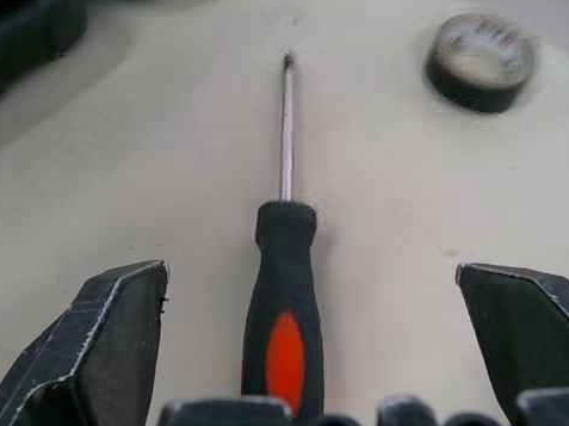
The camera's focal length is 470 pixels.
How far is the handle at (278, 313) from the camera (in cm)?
15.0
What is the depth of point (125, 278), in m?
0.08
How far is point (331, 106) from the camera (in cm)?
21.8
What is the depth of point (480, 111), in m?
0.23
